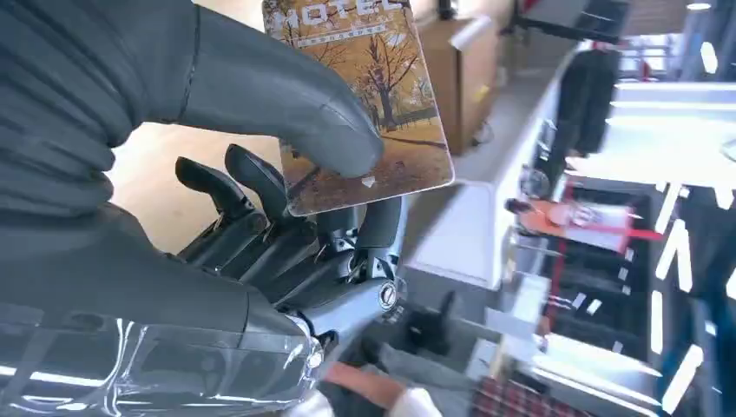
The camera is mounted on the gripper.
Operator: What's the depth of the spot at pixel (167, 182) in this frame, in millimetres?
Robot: About 392 millimetres from the camera.
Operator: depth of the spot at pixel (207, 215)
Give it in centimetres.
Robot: The camera is 44.3 centimetres from the spot at pixel (207, 215).
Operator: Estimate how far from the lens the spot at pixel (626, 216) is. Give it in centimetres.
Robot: The spot at pixel (626, 216) sits about 64.2 centimetres away.
